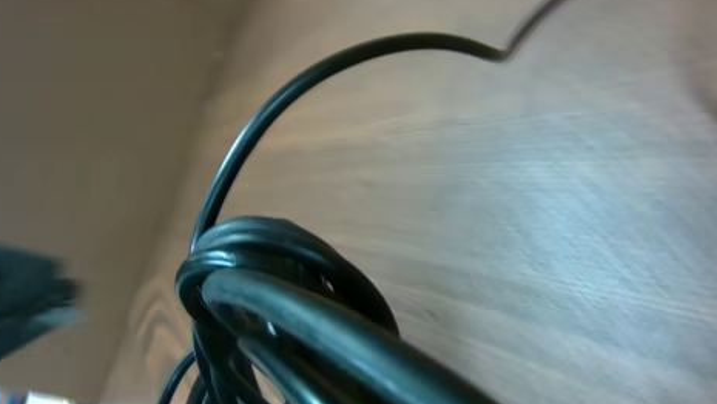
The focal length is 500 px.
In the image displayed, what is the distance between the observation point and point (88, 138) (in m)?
0.746

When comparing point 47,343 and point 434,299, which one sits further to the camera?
point 47,343

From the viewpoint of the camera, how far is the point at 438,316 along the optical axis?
0.727ft

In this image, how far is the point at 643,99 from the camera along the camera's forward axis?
0.560ft

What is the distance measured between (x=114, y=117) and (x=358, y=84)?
1.794 ft

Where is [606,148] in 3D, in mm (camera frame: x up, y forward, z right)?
(19, 177, 89)

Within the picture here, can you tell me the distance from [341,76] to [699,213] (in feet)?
0.951

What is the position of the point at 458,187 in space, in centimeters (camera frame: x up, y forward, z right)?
(0.7, 23.7, 4.8)

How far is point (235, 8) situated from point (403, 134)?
66.2 cm

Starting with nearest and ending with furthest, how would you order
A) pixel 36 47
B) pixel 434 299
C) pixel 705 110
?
pixel 705 110, pixel 434 299, pixel 36 47

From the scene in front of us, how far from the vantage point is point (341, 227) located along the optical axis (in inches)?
12.49

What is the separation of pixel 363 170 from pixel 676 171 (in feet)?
0.622

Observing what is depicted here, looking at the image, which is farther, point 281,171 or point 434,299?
point 281,171

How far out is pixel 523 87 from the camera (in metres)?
0.222

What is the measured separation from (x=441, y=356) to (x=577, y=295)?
6.7 centimetres

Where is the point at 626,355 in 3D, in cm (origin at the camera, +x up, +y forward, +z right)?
(-4.6, 15.0, 8.1)

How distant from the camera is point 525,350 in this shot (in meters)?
0.180

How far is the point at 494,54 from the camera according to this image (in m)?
0.245

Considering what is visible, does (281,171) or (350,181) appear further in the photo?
(281,171)

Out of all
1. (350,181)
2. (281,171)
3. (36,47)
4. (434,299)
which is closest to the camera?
(434,299)

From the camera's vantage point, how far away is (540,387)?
0.170 metres

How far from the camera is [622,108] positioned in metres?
0.176

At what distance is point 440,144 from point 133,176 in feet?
2.139
